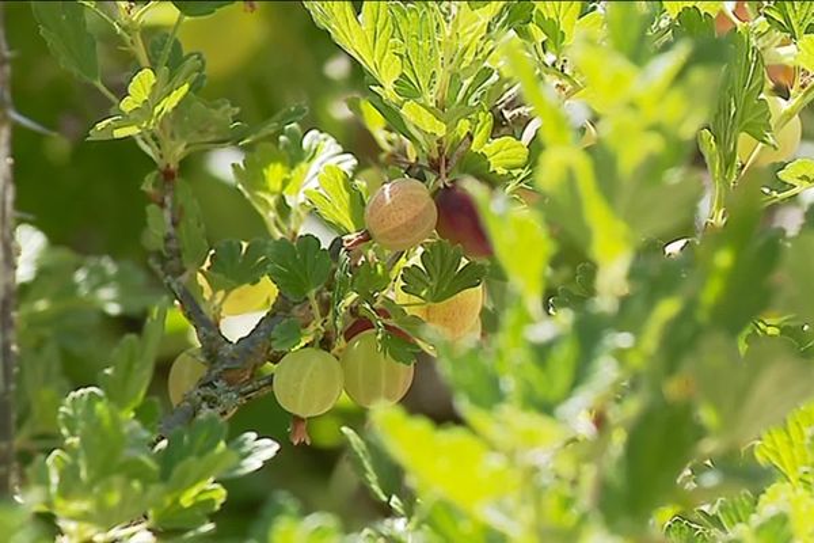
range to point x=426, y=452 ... 35.2 cm
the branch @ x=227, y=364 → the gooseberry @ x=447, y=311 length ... 5.2 cm
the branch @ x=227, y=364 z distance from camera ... 50.7 cm
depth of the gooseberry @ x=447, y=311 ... 50.5 cm
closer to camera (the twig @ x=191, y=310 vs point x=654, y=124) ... point x=654, y=124
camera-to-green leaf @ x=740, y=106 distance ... 47.4 cm
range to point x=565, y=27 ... 46.3 cm
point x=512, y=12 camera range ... 46.3 cm
